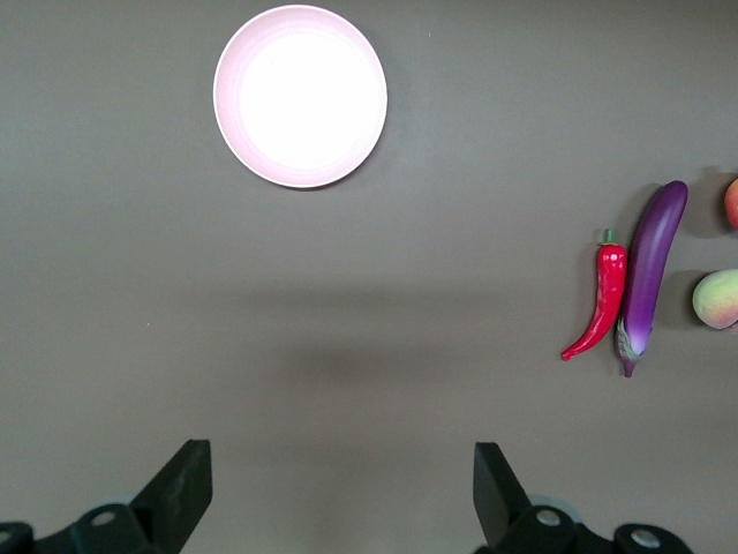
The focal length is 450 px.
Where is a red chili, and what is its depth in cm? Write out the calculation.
Pixel: (611, 254)
Opposite edges: (583, 351), (621, 246)
Size in the image = √((621 − 583)² + (351 − 246)²) = 112 px
Physical size ≈ 14.0 cm
Depth = focal length × physical size ÷ size in the image = 450 × 14.0 ÷ 112 = 56.2 cm
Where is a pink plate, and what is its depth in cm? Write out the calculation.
Pixel: (298, 87)
Opposite edges: (236, 32), (364, 160)
Size in the image = √((364 − 236)² + (160 − 32)²) = 181 px
Physical size ≈ 19.7 cm
Depth = focal length × physical size ÷ size in the image = 450 × 19.7 ÷ 181 = 49.0 cm
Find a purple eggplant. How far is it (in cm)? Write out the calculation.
Pixel: (660, 219)
Opposite edges: (621, 359), (670, 182)
Size in the image = √((670 − 621)² + (359 − 182)²) = 184 px
Physical size ≈ 22.4 cm
Depth = focal length × physical size ÷ size in the image = 450 × 22.4 ÷ 184 = 54.8 cm
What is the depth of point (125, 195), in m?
0.545
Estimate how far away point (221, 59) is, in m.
0.492
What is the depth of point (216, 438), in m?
0.604
